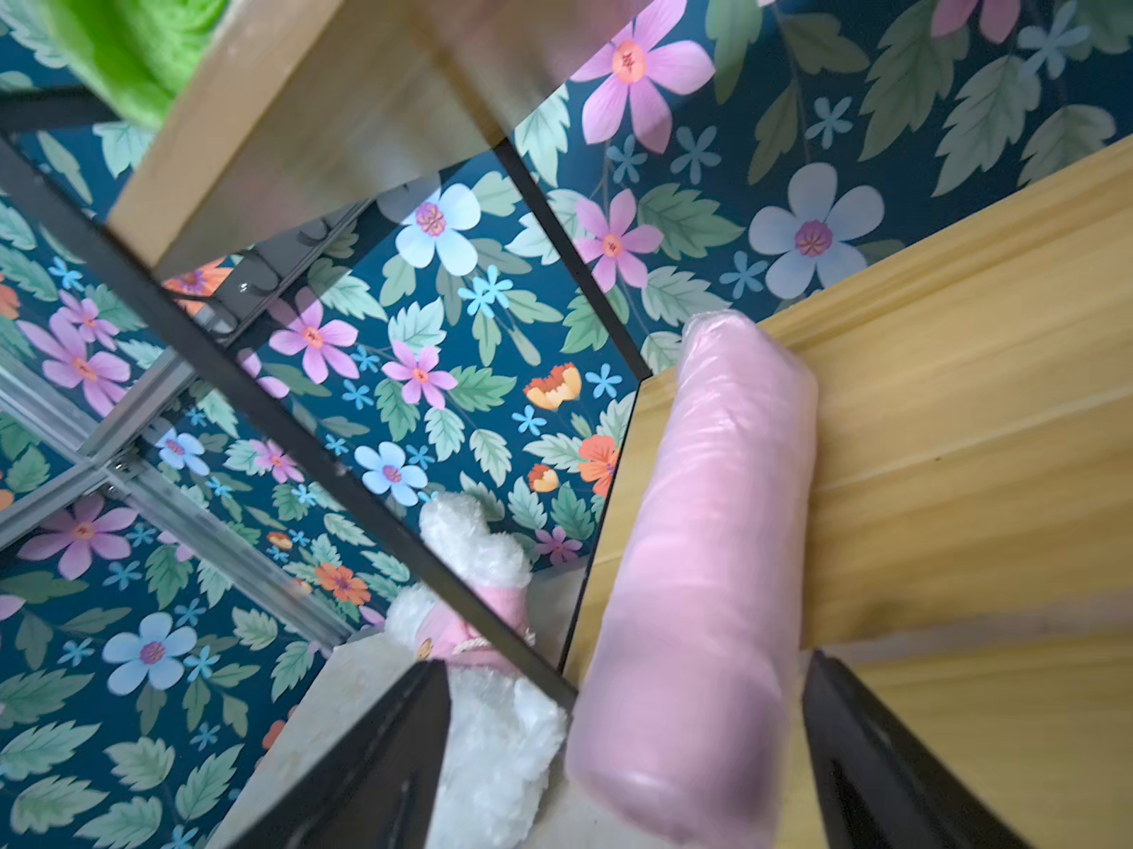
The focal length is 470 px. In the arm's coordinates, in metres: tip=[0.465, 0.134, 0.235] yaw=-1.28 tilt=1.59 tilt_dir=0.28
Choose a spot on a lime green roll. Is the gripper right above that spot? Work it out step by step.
Lime green roll: pixel (134, 45)
Spot straight below the gripper: (748, 813)
Offset right in the image ~ -0.026 m
Offset up in the image ~ 0.052 m
Image right, in the arm's axes = (cos(yaw), sin(yaw)) = (cos(-1.28), sin(-1.28)) = (0.287, -0.958)
Image up, in the arm's axes = (-sin(yaw), cos(yaw)) = (0.958, 0.287)
Move = offset right * image right + offset up * image up = -0.026 * (0.287, -0.958) + 0.052 * (0.958, 0.287) = (0.042, 0.040) m
New position = tip + move = (0.465, 0.134) + (0.042, 0.040) = (0.507, 0.174) m
Length of the move = sqrt(0.042**2 + 0.040**2) = 0.058 m
Lined up (within 0.02 m)? 0.058 >= 0.02, so no
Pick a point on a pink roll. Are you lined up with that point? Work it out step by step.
Pink roll: pixel (720, 585)
Spot straight below the gripper: (748, 813)
Offset right in the image ~ 0.017 m (measured parallel to the ground, though from here the point appears left of the landing spot)
Offset up in the image ~ 0.029 m
Image right, in the arm's axes = (cos(yaw), sin(yaw)) = (cos(-1.28), sin(-1.28)) = (0.287, -0.958)
Image up, in the arm's axes = (-sin(yaw), cos(yaw)) = (0.958, 0.287)
Move = offset right * image right + offset up * image up = 0.017 * (0.287, -0.958) + 0.029 * (0.958, 0.287) = (0.033, -0.008) m
New position = tip + move = (0.465, 0.134) + (0.033, -0.008) = (0.498, 0.126) m
Length of the move = sqrt(0.033**2 + (-0.008)**2) = 0.034 m
Lined up (within 0.02 m)? 0.034 >= 0.02, so no
